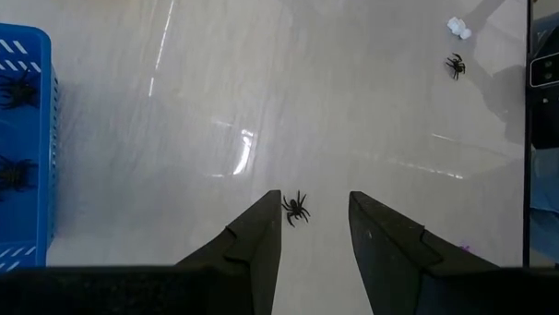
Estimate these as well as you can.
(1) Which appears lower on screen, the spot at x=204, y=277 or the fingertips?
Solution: The spot at x=204, y=277.
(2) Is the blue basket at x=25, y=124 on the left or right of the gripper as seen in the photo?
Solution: Left.
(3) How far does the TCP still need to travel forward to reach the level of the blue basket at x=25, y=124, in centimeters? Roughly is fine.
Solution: 12 centimeters.
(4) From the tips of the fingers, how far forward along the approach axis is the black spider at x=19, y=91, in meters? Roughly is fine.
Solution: 0.12 meters.
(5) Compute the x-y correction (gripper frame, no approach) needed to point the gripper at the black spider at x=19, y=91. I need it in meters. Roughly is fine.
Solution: 0.21 meters left / 0.02 meters up.
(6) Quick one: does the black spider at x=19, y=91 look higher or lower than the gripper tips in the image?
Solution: Higher.
